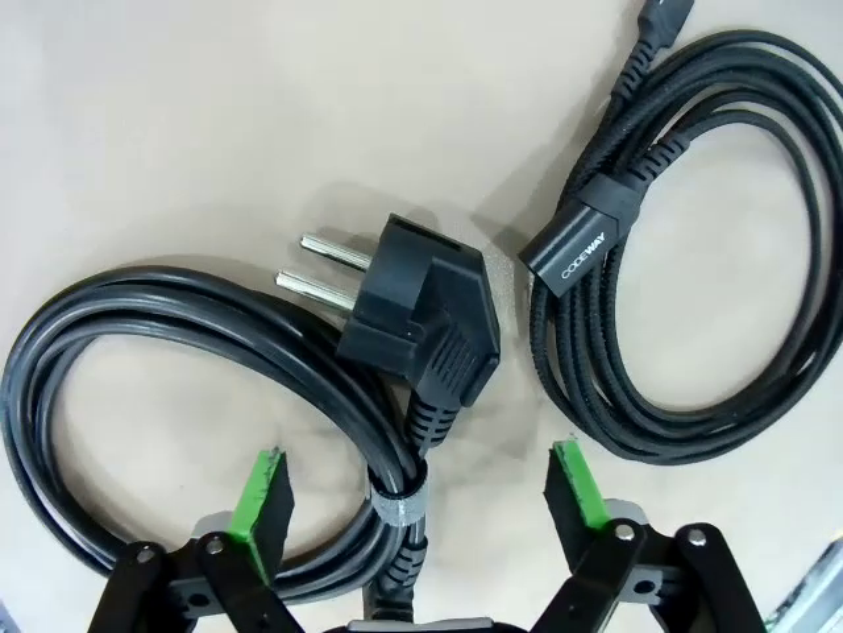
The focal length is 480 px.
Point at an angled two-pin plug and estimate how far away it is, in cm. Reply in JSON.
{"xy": [423, 319], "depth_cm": 10.3}
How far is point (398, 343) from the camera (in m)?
0.103
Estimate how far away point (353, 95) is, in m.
0.108
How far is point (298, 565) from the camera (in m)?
0.160
